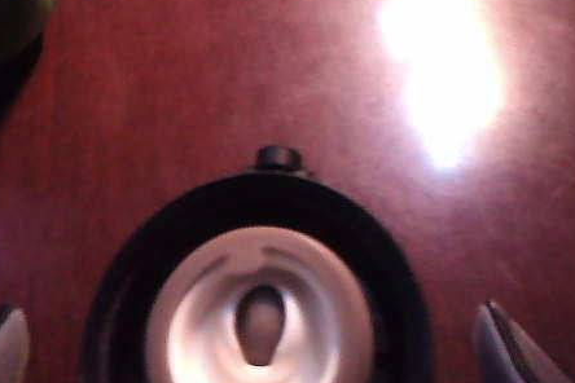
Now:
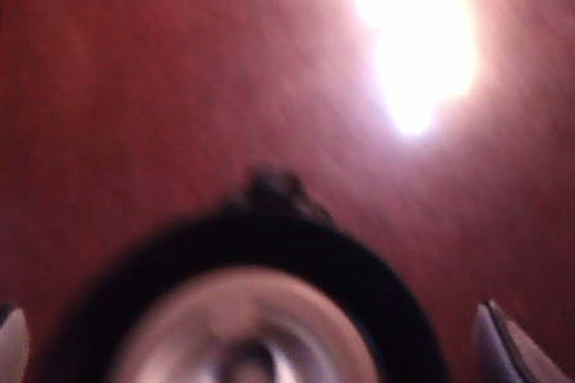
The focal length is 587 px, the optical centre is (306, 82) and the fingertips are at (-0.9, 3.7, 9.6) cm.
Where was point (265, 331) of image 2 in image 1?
[276, 274]
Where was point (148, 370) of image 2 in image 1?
[181, 312]
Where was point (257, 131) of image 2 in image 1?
[269, 131]
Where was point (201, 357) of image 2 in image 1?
[223, 297]
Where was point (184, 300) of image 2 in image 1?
[208, 251]
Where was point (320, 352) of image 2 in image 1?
[322, 291]
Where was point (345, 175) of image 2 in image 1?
[347, 164]
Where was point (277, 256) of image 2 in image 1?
[286, 217]
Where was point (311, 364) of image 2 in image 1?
[314, 302]
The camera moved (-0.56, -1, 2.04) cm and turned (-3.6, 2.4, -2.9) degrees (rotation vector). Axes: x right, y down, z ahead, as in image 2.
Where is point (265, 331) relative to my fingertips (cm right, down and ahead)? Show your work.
Match in image 1: (276, 274)
Lens distortion: small
Without the rotation = (276, 274) rotated by (3.6, -2.4, 2.9) degrees = (243, 232)
Parallax in y = 232 - 331 = -99 px
Pixels from centre = 232 - 82 = 150 px
Depth = (focal length * move down - pixels from centre * move ahead) / parallax = (587 * (-1) - 150 * 2.04) / (-99) = (-587 - 306) / (-99) = -893 / (-99) = 9.0 cm
Right of the camera = (x - centre x) * depth / focal length = (265 - 306) * 9.0 / 587 = -0.6 cm
Down from the camera = (y - centre y) * depth / focal length = (331 - 82) * 9.0 / 587 = 3.8 cm
Offset = (right, down, depth) - fingertips = (-0.6, 3.8, 9.0) - (-0.9, 3.7, 9.6) = (0.3, 0.1, -0.6) cm
Between the fingers? yes
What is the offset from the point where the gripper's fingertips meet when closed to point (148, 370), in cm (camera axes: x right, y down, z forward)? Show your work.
Match in image 1: (181, 312)
Lens distortion: small
Without the rotation = (181, 312) rotated by (3.6, -2.4, 2.9) degrees = (148, 265)
Parallax in y = 265 - 370 = -105 px
Pixels from centre = 265 - 82 = 183 px
Depth = (focal length * move down - pixels from centre * move ahead) / parallax = (587 * (-1) - 183 * 2.04) / (-105) = (-587 - 373.32) / (-105) = -960.32 / (-105) = 9.1 cm
Right of the camera = (x - centre x) * depth / focal length = (148 - 306) * 9.1 / 587 = -2.4 cm
Down from the camera = (y - centre y) * depth / focal length = (370 - 82) * 9.1 / 587 = 4.5 cm
Offset = (right, down, depth) - fingertips = (-2.4, 4.5, 9.1) - (-0.9, 3.7, 9.6) = (-1.5, 0.8, -0.5) cm
Between the fingers? yes
